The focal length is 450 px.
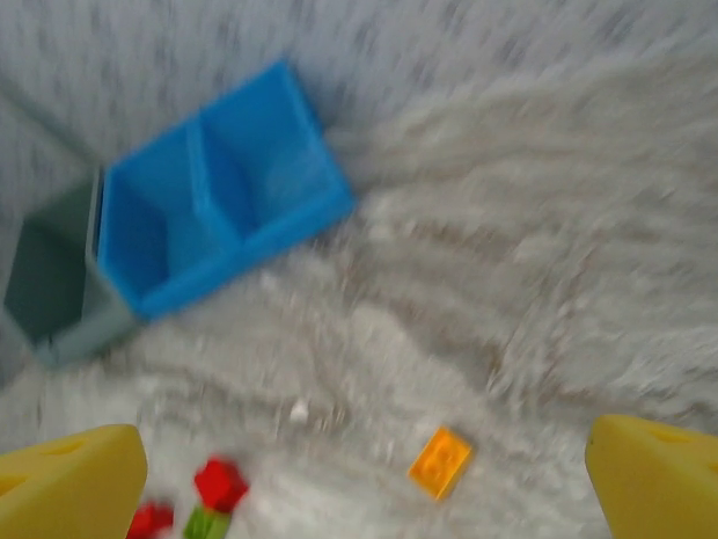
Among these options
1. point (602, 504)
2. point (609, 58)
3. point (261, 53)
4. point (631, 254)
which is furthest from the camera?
point (261, 53)

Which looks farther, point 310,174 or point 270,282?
point 310,174

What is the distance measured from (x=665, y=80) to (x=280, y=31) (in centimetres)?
45.9

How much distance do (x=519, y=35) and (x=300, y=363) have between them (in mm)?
464

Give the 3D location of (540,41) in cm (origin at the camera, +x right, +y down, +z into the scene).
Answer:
(21.9, -27.6, 54.1)

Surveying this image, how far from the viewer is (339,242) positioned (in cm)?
55.3

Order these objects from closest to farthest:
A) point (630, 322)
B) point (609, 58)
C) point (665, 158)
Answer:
point (630, 322) → point (665, 158) → point (609, 58)

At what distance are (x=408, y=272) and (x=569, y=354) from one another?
18.0cm

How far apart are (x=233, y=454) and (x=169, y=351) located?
0.587 feet

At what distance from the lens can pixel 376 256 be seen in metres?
0.520

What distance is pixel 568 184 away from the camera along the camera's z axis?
46.9cm

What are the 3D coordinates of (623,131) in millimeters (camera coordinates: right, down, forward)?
(281, -147, 475)

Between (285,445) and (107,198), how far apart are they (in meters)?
0.414

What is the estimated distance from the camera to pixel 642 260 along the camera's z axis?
0.399 m

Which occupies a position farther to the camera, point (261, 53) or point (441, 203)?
point (261, 53)

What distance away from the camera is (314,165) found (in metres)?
0.648

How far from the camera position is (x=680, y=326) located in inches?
14.23

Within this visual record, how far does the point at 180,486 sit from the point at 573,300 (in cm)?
43.3

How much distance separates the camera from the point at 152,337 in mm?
599

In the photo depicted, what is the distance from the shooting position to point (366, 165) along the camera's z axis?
60.7 cm

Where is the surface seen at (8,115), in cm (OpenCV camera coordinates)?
(-58.6, -25.8, 75.2)

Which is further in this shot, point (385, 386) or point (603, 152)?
point (603, 152)

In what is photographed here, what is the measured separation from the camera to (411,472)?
14.41 inches
